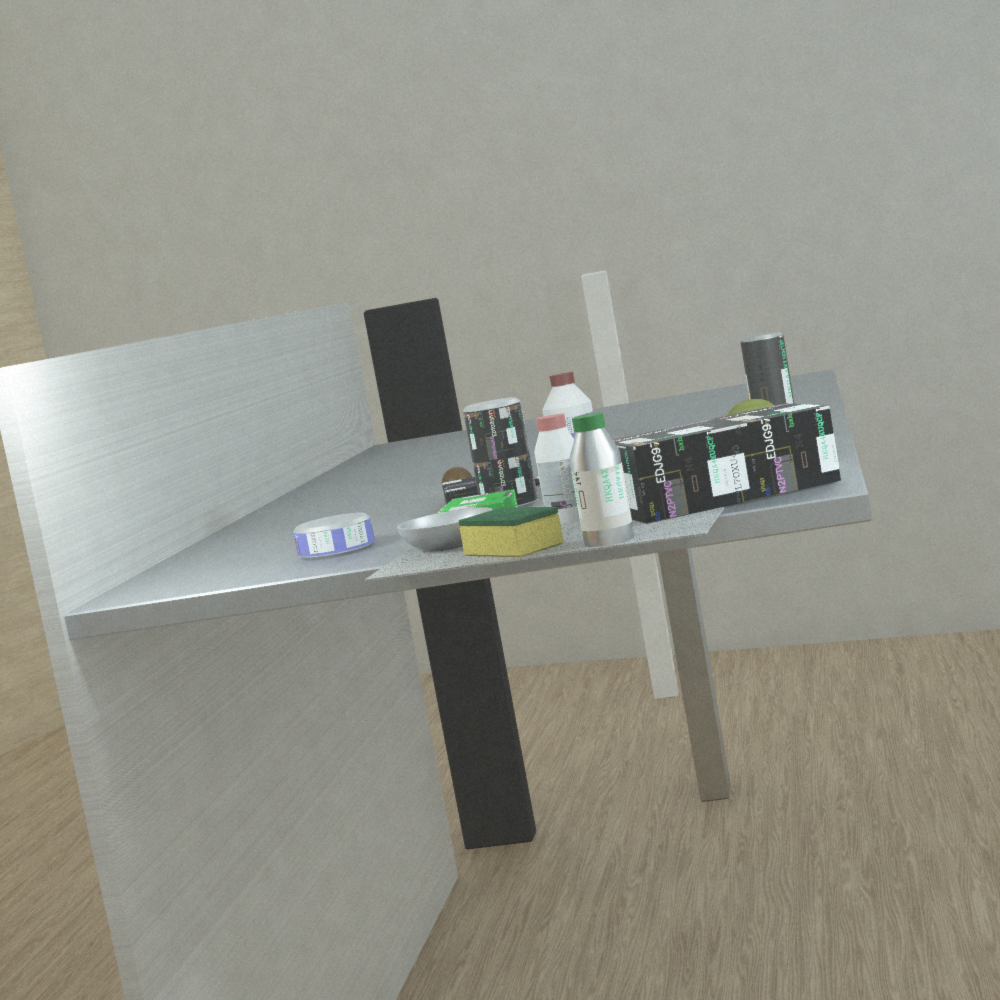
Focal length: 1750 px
Camera-to-can seen at (x=500, y=449) range?

Around 1.96m.

Camera-to-pixel (x=328, y=34) range?

Around 4.78m.

Pixel (x=579, y=399) and the box seen at (x=728, y=460): which is further from the camera?

Pixel (x=579, y=399).

Compute the depth of the sponge seen at (x=511, y=531) in camera coordinates.

Around 1.64m.

